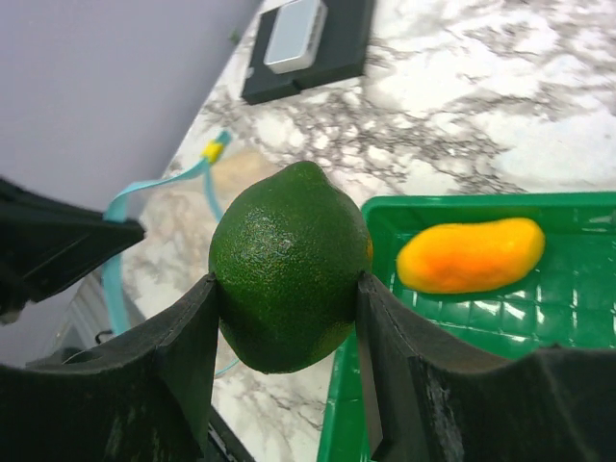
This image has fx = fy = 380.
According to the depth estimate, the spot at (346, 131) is 481 mm from the camera.
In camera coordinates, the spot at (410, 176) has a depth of 413 mm.
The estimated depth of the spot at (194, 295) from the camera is 118 mm.
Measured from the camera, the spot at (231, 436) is 443 mm away.
